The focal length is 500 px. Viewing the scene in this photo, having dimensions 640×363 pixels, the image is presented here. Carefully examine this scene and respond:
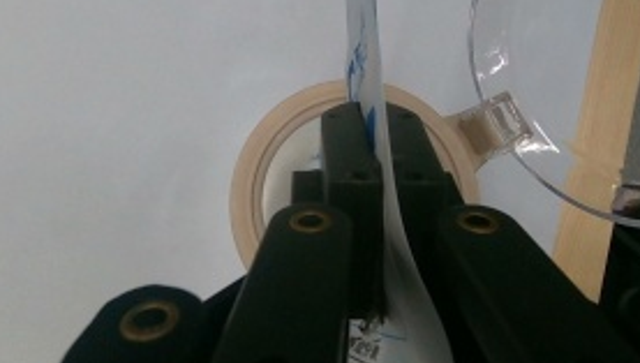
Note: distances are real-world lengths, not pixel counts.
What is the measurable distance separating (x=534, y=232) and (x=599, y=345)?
8.99 inches

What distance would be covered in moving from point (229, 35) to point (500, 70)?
0.154m

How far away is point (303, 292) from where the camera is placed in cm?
6.5

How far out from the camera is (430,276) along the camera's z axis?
0.084 meters

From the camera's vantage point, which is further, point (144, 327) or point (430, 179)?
point (430, 179)

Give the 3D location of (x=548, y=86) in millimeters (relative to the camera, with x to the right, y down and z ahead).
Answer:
(129, -53, 276)

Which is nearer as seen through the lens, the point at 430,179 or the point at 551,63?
the point at 430,179

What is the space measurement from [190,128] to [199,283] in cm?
7.4

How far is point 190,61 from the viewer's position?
0.249 metres

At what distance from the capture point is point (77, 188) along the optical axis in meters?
0.236

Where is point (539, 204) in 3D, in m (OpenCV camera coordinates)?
(0.118, 0.012, 0.267)

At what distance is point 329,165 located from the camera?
0.094m

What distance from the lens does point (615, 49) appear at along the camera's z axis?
0.983ft

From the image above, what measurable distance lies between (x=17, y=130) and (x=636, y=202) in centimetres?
24.9

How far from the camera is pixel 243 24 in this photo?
0.835 ft

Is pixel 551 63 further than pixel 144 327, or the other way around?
pixel 551 63

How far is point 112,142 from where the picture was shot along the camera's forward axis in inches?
9.45
